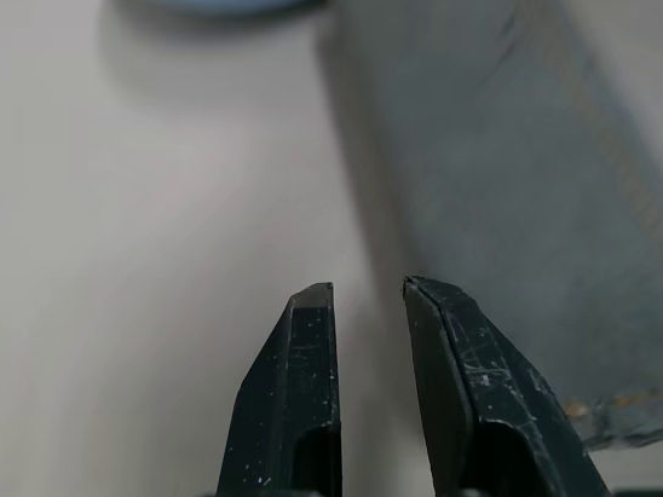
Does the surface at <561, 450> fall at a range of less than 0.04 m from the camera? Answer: no
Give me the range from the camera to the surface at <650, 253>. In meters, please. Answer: 0.094 m
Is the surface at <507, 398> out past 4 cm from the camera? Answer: yes
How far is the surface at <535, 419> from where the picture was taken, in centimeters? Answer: 6.3 cm
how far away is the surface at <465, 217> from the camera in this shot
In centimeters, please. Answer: 11.5 cm
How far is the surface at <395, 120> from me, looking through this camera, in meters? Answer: 0.136 m
